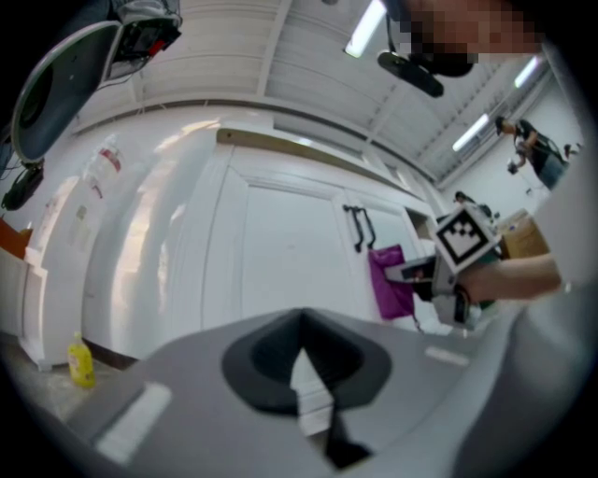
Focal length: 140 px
Straight-line distance, the surface at (403, 173) to the surface at (249, 141): 324 centimetres.
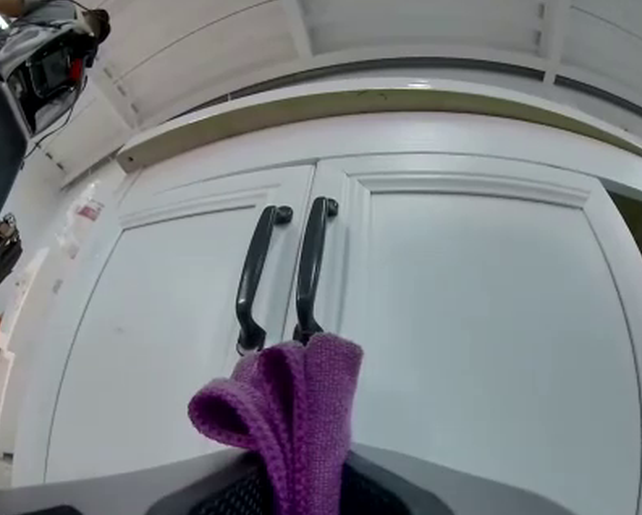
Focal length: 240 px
Straight-line distance, the surface at (147, 263) to the surface at (508, 363): 29 centimetres.
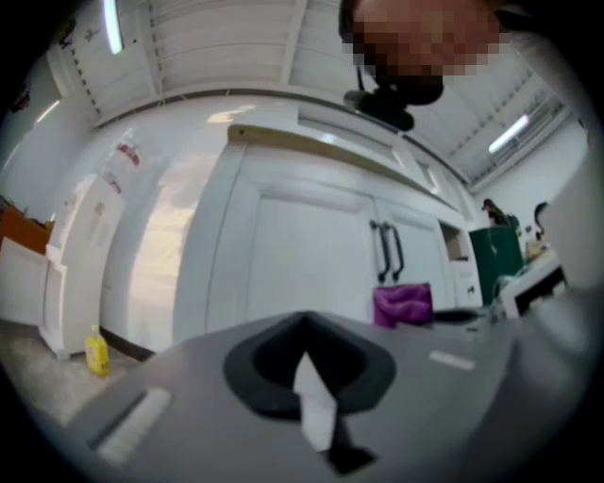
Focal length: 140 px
Straight-line distance, the surface at (205, 240) to the surface at (405, 219): 42 centimetres.
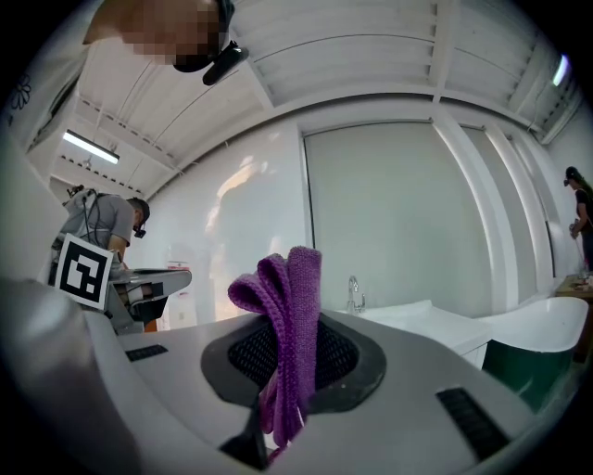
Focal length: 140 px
Straight-line distance, the surface at (397, 267) to the surface at (398, 141): 120 centimetres.
